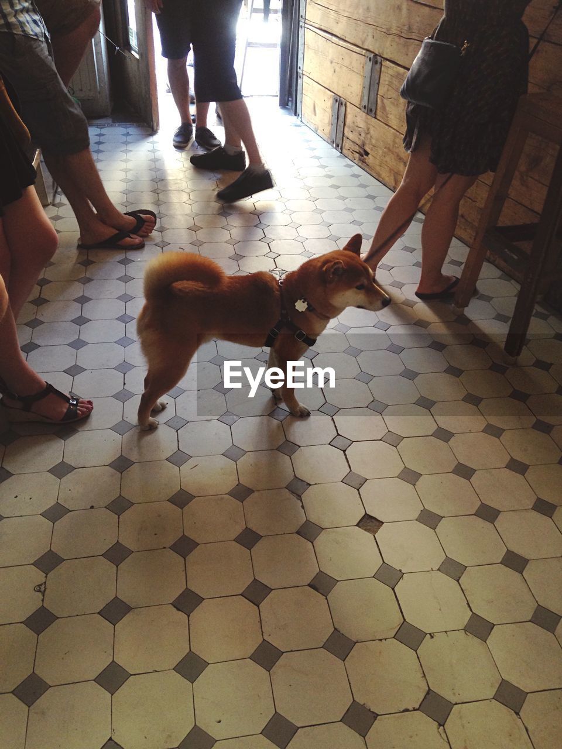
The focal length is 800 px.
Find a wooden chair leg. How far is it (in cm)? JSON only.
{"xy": [491, 212], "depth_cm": 247.4}
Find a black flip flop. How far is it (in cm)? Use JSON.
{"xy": [112, 243], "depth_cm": 292.3}
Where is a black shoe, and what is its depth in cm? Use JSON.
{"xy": [246, 185], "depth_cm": 328.1}
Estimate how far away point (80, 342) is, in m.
2.46
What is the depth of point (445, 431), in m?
2.23
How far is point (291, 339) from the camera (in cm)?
208.5
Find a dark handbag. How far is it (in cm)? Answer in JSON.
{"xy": [433, 74], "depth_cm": 232.2}
